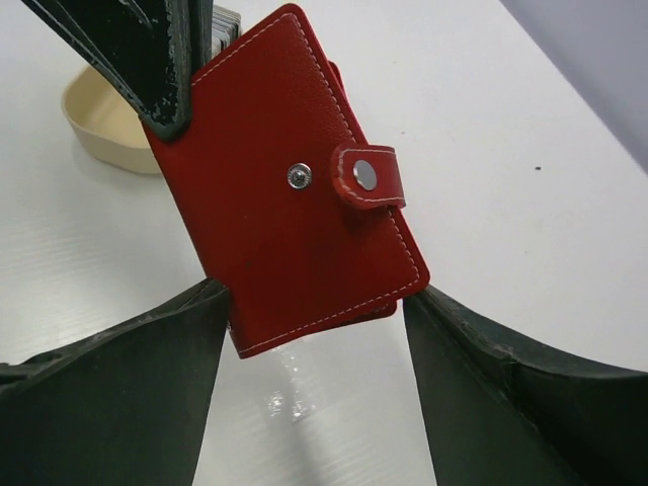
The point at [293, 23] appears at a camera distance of 123mm.
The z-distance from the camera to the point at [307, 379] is 289mm.
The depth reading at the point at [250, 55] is 128mm.
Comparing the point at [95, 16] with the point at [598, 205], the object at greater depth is the point at [598, 205].
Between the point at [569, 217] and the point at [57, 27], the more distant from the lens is the point at [569, 217].
